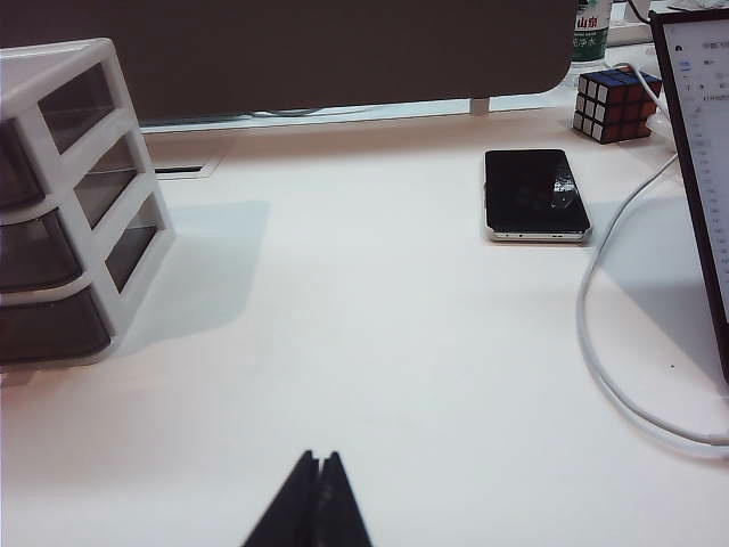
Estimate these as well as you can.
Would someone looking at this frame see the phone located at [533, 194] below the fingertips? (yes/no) no
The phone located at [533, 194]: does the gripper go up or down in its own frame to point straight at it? down
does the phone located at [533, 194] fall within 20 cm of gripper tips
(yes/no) no
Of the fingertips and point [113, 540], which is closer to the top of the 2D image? the fingertips
